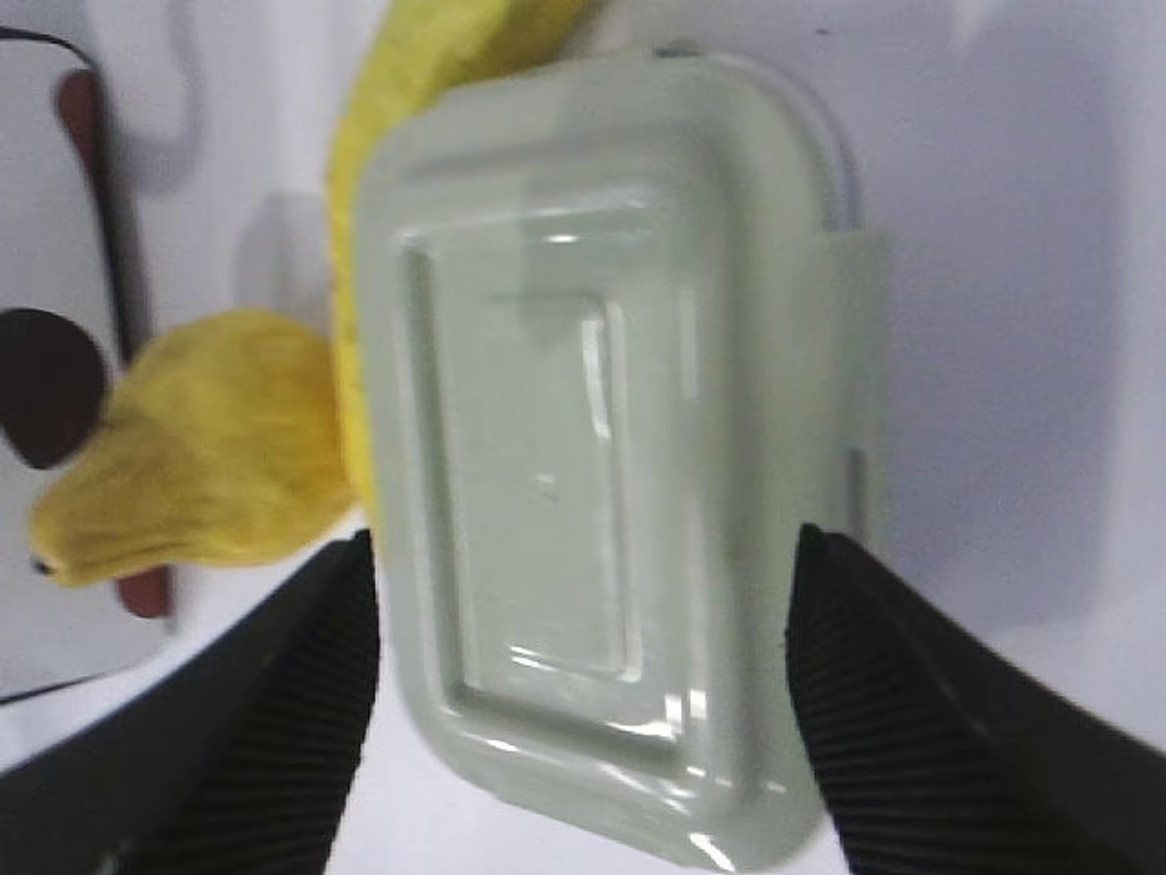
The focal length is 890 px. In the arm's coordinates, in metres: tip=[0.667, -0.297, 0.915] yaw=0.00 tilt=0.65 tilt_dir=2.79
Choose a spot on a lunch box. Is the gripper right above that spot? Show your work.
Lunch box: at (611, 474)
Going straight down, the gripper lands at: (708, 512)
Error right in the image ≈ -0.019 m
Error up in the image ≈ 0.004 m
Image right, in the arm's axes = (cos(yaw), sin(yaw)) = (cos(0.00), sin(0.00)) = (1.000, 0.000)
Image up, in the arm's axes = (-sin(yaw), cos(yaw)) = (0.000, 1.000)
Move = error right × image right + error up × image up = -0.019 × (1.000, 0.000) + 0.004 × (0.000, 1.000) = (-0.019, 0.004) m
Goal = tip + move = (0.667, -0.297) + (-0.019, 0.004) = (0.648, -0.293) m
Distance to move = √((-0.019)² + 0.004²) = 0.019 m
Lined up (within 0.02 m)? 0.019 < 0.02, so yes
